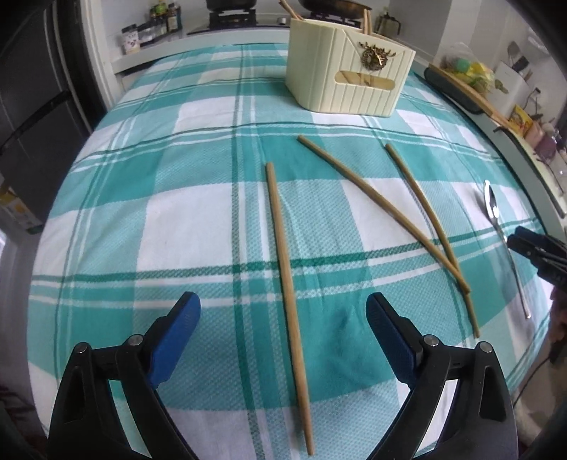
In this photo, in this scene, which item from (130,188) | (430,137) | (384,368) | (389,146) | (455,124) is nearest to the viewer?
(384,368)

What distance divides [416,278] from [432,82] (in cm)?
71.3

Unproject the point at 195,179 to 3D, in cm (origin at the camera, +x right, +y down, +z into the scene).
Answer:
(-8.0, -5.0, 18.7)

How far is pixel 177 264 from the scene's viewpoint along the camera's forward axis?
14.7cm

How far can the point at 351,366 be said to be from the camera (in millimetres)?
119

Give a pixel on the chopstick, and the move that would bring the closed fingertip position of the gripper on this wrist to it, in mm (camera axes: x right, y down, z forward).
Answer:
(288, 283), offset (5, -2, 12)

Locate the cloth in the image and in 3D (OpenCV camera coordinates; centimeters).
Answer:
(184, 219), at (-8.0, -1.2, 16.6)

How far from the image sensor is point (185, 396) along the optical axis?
10.1 cm

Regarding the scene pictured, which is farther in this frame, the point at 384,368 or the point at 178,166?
the point at 178,166

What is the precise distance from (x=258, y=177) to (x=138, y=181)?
0.416 ft

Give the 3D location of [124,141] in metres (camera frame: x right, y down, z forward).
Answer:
(-0.211, -0.126, 0.219)

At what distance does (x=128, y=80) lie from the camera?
46.2 cm

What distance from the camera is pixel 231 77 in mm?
320

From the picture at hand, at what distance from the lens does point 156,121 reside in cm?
23.9

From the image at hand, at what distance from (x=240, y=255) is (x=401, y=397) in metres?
0.16

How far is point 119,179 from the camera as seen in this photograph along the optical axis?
185mm

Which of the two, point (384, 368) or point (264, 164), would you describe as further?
point (264, 164)

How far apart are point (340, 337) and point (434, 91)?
30.22 inches

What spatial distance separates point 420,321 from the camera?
0.441 feet
